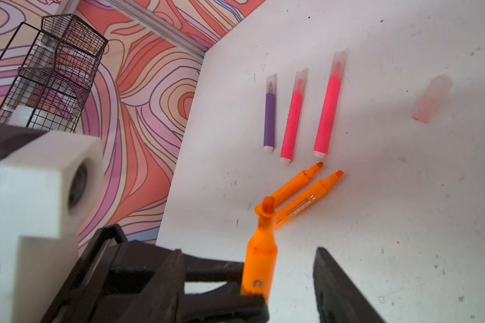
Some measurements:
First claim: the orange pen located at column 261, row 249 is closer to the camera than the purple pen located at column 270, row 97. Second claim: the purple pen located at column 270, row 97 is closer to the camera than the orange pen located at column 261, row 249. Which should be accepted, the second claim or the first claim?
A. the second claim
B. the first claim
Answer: B.
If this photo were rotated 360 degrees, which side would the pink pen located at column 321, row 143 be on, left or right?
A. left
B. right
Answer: B.
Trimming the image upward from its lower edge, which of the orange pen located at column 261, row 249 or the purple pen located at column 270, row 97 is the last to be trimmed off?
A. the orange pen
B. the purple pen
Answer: B.
